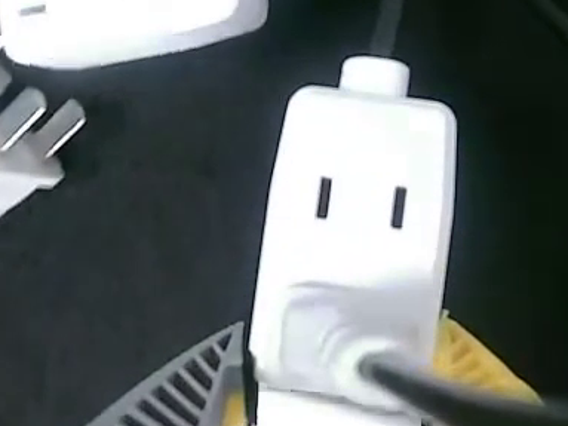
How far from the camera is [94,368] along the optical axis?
0.575 feet

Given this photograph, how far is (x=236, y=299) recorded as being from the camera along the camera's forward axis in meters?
0.17

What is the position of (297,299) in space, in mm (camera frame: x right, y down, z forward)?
(2, 14, 110)

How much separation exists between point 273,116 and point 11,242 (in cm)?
7.1

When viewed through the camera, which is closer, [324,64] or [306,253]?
[306,253]

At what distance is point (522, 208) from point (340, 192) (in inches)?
2.64

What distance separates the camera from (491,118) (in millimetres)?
151

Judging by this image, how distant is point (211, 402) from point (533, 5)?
105 mm

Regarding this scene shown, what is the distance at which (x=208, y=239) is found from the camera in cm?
16.3

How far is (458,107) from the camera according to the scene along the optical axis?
0.495 ft

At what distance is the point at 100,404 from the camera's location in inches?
7.03

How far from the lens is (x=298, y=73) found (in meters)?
0.15

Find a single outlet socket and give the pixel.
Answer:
(359,221)

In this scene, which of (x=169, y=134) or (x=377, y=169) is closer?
(x=377, y=169)

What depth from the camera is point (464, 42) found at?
14.7cm

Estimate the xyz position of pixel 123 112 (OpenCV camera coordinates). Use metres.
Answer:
(-0.036, -0.023, 0.155)

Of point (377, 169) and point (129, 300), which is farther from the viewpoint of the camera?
point (129, 300)

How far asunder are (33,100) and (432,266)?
0.287ft
